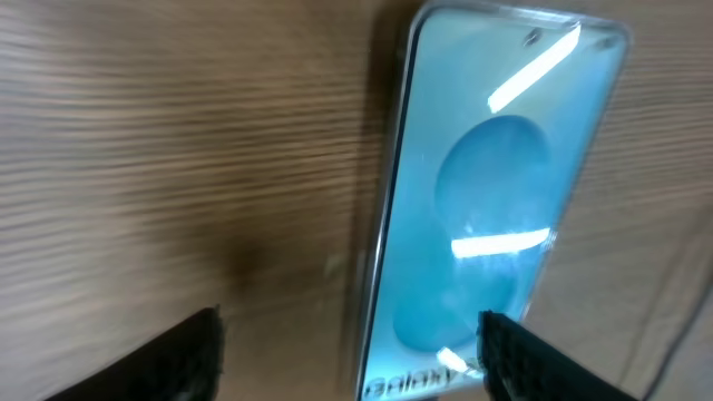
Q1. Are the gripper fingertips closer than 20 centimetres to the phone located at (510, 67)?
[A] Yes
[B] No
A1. A

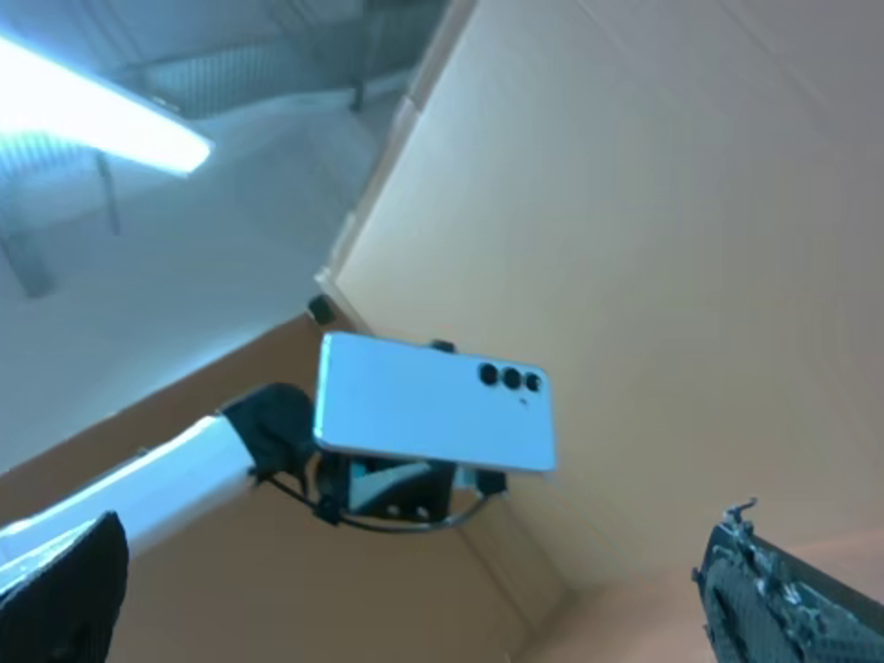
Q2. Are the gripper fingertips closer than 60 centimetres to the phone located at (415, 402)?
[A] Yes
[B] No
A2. A

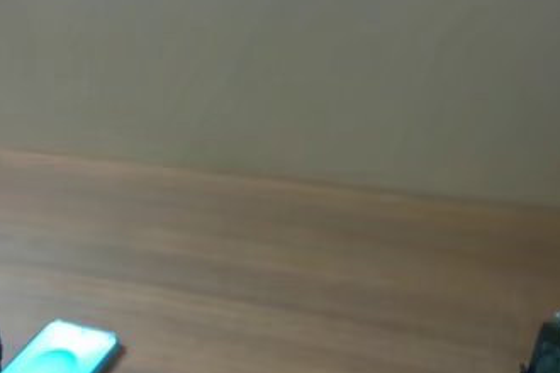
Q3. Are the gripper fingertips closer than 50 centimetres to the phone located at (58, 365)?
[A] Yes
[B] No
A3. A

